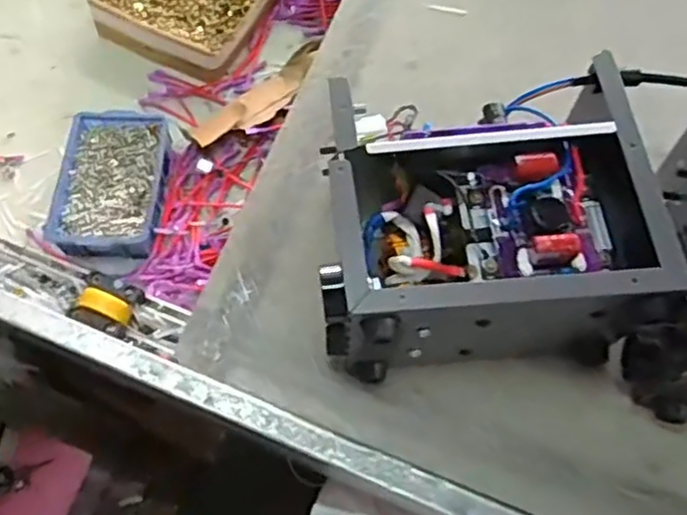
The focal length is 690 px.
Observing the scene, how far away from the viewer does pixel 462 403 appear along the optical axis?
54.9cm

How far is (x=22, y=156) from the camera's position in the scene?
706mm

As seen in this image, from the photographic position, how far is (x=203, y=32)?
0.737 metres

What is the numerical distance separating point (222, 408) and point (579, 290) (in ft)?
0.910

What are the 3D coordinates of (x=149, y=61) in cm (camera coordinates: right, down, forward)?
(-22.8, -23.0, 76.2)

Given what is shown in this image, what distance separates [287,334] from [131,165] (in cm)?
24.8

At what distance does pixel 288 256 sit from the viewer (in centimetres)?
60.2

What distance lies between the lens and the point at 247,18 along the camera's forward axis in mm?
728

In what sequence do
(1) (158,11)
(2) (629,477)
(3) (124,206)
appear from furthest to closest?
(1) (158,11) → (3) (124,206) → (2) (629,477)

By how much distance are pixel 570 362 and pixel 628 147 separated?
0.582 feet

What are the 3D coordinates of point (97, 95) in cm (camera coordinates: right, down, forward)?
(-27.8, -18.3, 73.3)

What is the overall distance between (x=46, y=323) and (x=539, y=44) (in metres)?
0.528

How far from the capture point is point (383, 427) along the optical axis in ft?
1.817

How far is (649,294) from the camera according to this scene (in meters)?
0.442

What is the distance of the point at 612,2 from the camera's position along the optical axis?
688 millimetres

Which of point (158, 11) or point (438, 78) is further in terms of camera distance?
point (158, 11)

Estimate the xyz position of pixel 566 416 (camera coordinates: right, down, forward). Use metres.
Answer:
(0.164, 0.114, 0.547)

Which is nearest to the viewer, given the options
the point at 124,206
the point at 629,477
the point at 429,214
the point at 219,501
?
the point at 429,214

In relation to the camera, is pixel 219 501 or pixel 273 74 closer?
pixel 273 74

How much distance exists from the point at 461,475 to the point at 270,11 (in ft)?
1.720

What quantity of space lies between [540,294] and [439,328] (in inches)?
4.16

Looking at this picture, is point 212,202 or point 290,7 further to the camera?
point 290,7

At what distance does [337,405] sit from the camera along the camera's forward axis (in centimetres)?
55.7
